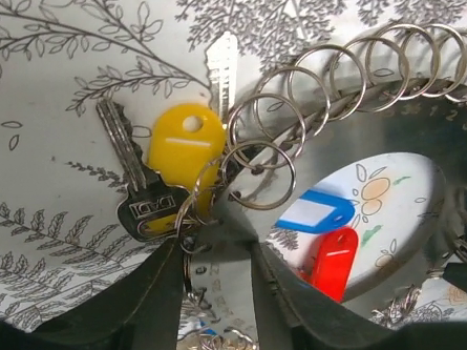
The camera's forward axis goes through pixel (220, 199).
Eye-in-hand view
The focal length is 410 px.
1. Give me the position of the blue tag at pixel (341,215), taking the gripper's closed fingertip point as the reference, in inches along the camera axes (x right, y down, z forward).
2.0, -0.4, 0.7
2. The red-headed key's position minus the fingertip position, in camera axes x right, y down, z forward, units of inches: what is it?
2.0, 0.1, 1.0
